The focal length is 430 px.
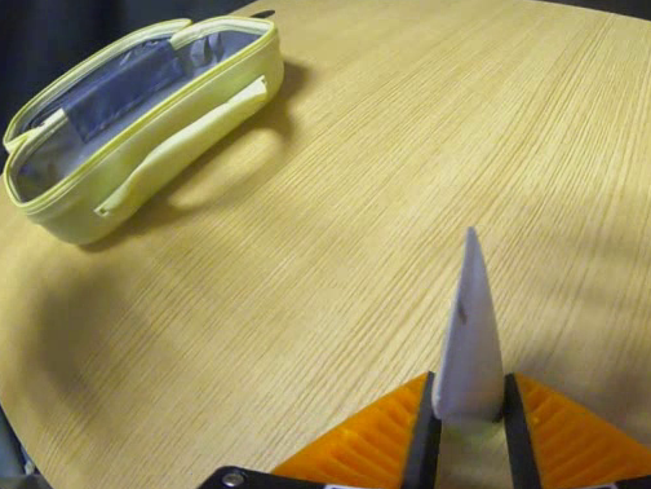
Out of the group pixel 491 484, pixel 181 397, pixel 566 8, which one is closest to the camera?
pixel 491 484

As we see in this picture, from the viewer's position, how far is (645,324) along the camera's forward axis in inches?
6.24

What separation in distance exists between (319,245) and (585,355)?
0.553 feet

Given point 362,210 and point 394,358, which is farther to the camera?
point 362,210

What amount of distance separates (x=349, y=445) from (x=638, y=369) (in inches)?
5.60

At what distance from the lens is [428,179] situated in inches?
10.64

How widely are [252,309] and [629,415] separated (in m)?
0.210

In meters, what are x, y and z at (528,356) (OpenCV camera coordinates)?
(0.091, 0.062, 0.173)

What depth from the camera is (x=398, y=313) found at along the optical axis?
0.706ft

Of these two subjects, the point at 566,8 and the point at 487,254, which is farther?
the point at 566,8

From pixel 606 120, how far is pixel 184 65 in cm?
47.0

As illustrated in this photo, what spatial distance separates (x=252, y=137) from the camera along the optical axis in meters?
0.363

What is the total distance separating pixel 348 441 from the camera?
10.9 centimetres

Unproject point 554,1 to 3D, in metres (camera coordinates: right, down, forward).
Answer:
(0.274, -0.363, 0.399)

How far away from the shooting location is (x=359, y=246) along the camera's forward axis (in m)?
0.253

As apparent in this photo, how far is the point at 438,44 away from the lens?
0.390m

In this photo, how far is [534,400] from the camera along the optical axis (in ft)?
0.385
